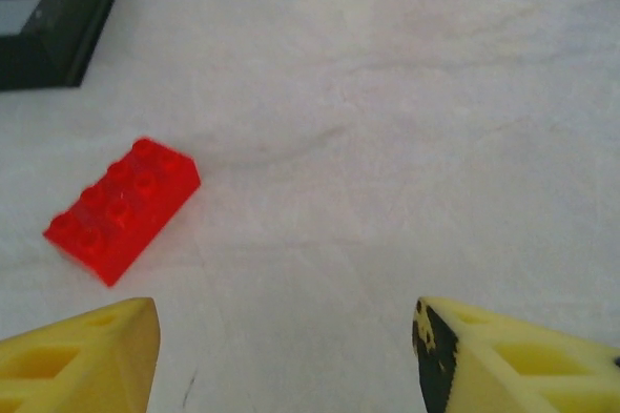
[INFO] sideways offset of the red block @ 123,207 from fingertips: Left by 6.6 cm
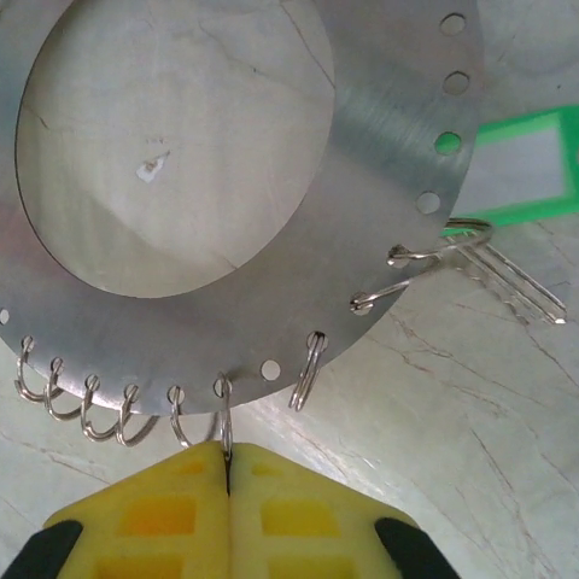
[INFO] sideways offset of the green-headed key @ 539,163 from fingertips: Right by 6.7 cm
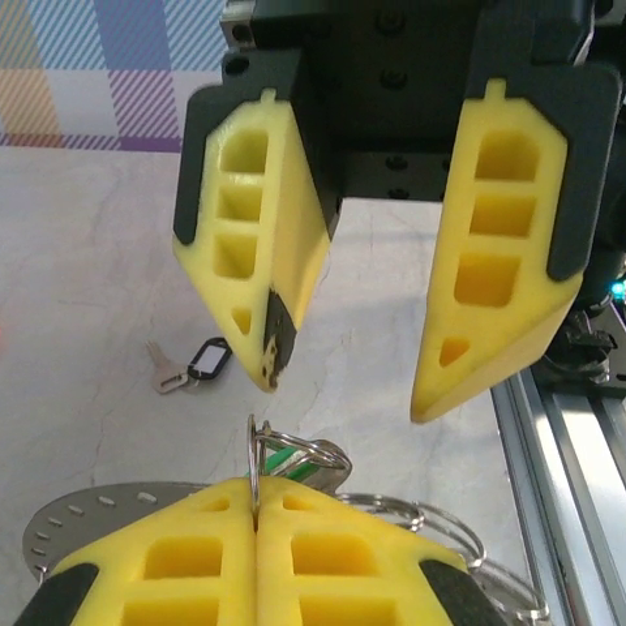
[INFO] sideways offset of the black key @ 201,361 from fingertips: Left by 3.5 cm
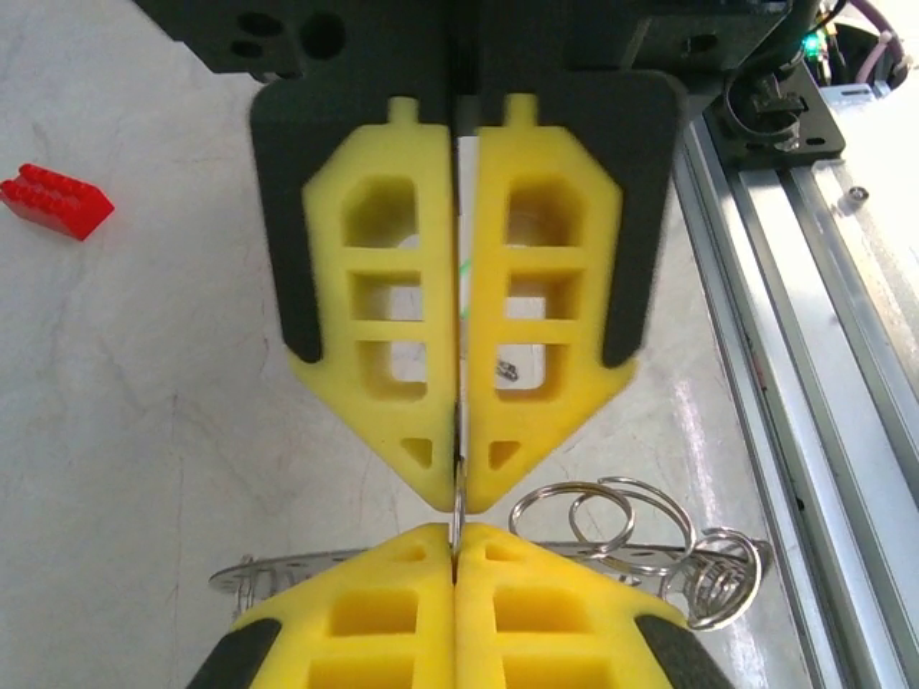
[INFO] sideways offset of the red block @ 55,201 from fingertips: Left by 24.7 cm
